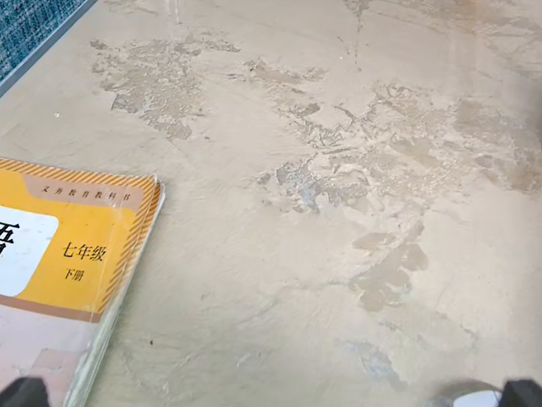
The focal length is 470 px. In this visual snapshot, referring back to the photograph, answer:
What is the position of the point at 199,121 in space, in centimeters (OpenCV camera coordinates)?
(-5.6, -6.0, 36.0)

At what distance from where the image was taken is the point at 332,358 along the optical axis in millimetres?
272

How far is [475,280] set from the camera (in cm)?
30.0

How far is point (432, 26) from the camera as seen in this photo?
44.1 cm

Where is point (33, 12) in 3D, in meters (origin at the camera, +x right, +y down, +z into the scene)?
(-0.232, -0.175, 0.444)

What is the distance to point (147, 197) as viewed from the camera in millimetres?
290

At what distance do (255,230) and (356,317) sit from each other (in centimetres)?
7.9

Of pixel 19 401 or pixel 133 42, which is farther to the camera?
pixel 133 42

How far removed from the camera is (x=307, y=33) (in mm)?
426

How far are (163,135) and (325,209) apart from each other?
13.0 cm

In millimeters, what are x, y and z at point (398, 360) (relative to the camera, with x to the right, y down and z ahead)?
(70, 79, 273)

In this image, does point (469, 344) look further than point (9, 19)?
No

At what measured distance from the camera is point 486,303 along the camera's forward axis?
0.958 feet

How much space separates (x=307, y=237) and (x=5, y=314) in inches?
6.85

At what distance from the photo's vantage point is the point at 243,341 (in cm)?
27.4

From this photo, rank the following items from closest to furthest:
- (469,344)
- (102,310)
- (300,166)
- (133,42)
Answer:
(102,310)
(469,344)
(300,166)
(133,42)

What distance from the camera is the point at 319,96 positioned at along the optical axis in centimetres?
38.1

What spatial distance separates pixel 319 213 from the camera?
32.0 cm

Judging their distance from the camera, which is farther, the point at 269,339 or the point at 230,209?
the point at 230,209

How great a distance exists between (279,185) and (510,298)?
0.159 meters

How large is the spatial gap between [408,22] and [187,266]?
0.310 metres

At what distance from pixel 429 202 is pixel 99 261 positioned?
0.708ft

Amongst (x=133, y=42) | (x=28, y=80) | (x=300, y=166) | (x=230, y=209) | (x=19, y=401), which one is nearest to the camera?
(x=19, y=401)
